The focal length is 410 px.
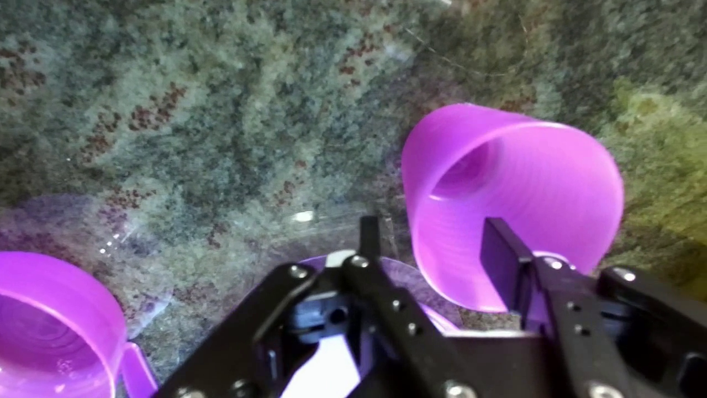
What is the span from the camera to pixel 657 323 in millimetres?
104

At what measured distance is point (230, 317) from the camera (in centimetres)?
9.8

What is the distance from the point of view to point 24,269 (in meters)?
0.199

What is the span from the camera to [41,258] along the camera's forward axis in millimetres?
216

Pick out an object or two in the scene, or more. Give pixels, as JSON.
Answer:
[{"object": "purple cup", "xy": [552, 174]}]

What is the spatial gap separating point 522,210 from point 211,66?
0.164 meters

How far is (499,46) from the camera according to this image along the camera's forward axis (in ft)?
0.657

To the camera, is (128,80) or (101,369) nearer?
(128,80)

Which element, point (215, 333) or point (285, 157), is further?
point (285, 157)

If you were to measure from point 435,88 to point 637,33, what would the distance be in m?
0.104

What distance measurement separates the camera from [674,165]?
236 mm

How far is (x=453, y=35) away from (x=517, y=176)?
0.249 ft

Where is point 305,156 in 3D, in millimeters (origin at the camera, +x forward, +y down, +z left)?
(216, -24, 27)

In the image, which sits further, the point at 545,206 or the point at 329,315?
the point at 545,206

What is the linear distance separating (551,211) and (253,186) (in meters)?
0.149

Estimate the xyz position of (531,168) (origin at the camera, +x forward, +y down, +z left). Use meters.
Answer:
(0.192, -0.015, -0.083)

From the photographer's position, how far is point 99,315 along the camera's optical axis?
213mm

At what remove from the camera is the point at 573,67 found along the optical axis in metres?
0.207
